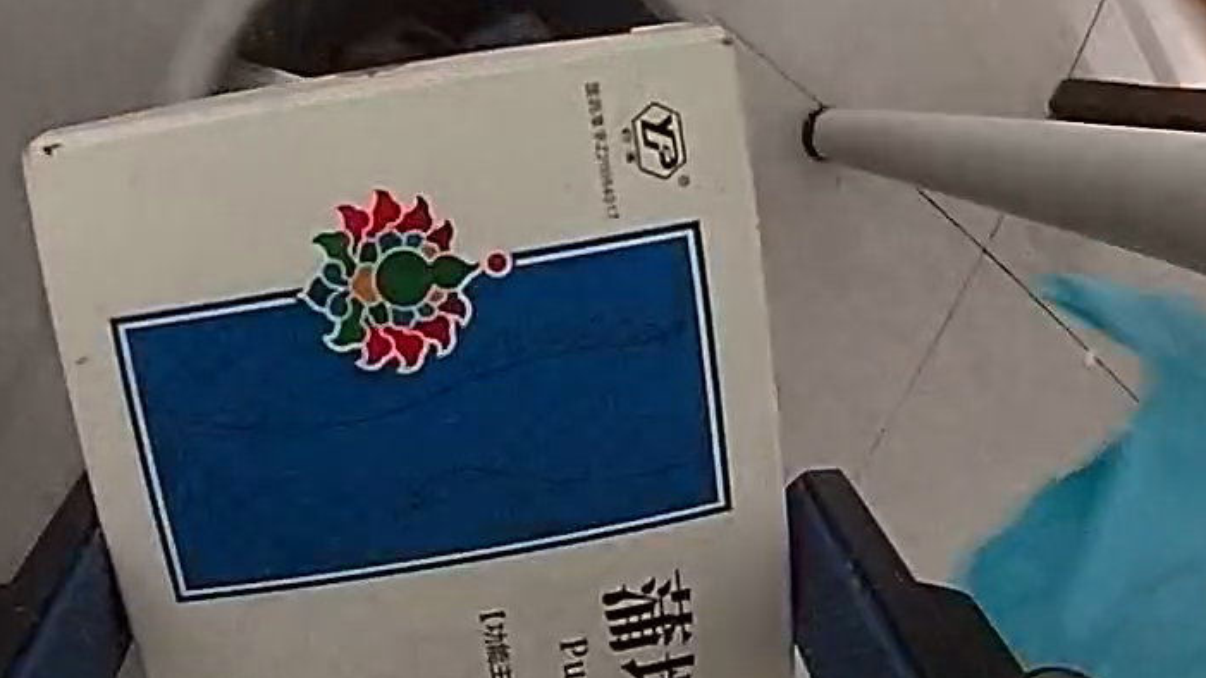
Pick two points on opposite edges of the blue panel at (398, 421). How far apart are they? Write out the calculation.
Real span ≈ 5.9 cm
Opposite edges: (146, 464), (713, 369)
Span in the image = √((713 − 146)² + (464 − 369)²) = 575 px
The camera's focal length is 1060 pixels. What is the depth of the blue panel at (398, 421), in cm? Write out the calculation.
Depth = focal length × real span / span in the image = 1060 × 5.9 / 575 = 10.9 cm
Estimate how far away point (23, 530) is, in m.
0.640
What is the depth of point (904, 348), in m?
0.788
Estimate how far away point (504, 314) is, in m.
0.104
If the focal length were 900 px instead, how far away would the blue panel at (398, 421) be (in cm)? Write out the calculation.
Depth = focal length × real span / span in the image = 900 × 5.9 / 575 = 9.2 cm
